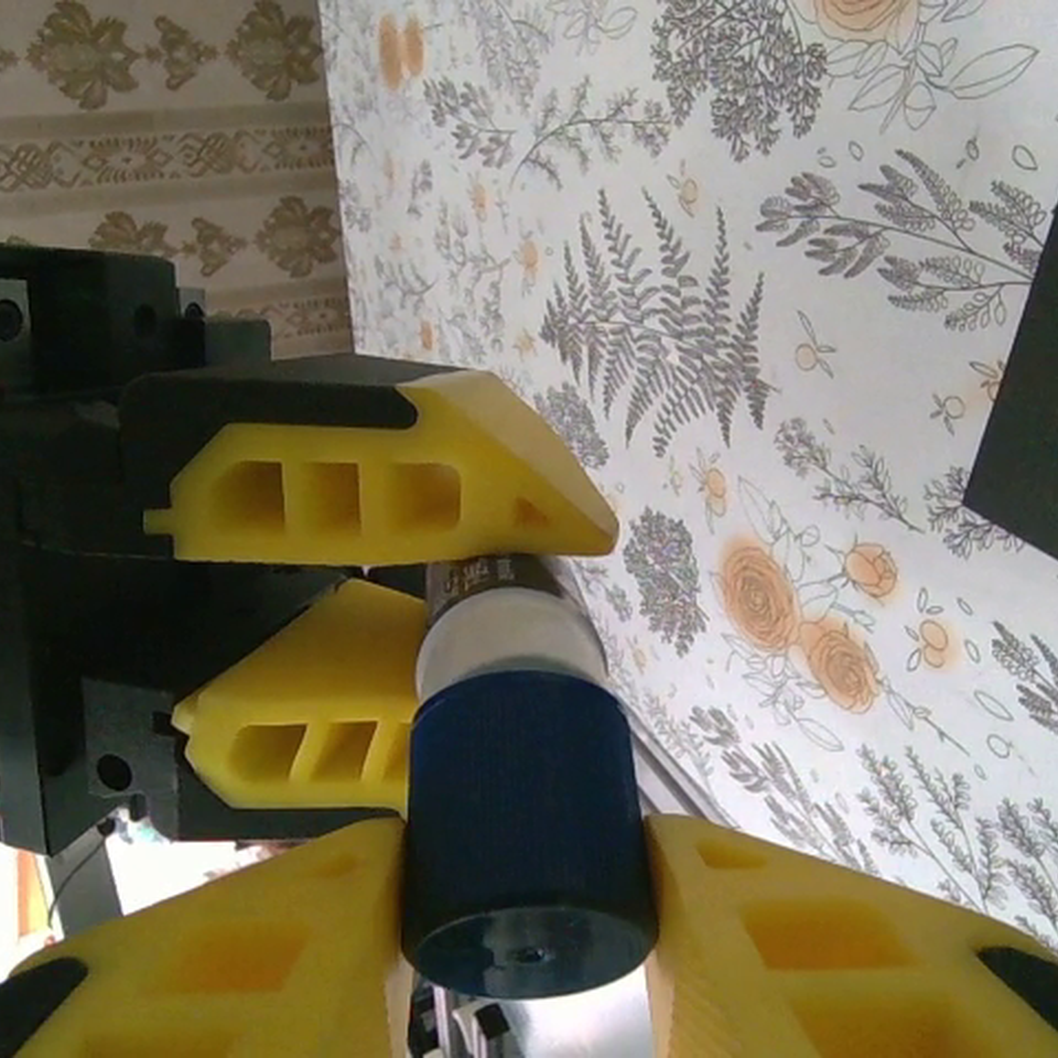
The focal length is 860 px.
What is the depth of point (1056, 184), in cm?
17.7
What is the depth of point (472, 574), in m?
0.119
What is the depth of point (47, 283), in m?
0.132
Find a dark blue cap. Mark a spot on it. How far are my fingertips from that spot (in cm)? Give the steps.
Where the fingertips would meet: pixel (528, 856), depth: about 9.3 cm
Dark blue cap: pixel (527, 891), depth: about 7.6 cm
Forward = object depth - fingertip depth = 7.6 - 9.3 = -1.7 cm
Right of the fingertips: about 0.0 cm
Down from the fingertips: about -0.4 cm
Total distance = sqrt(forward^2 + right^2 + down^2) = sqrt((-1.7)^2 + 0.0^2 + (-0.4)^2) = 1.7 cm
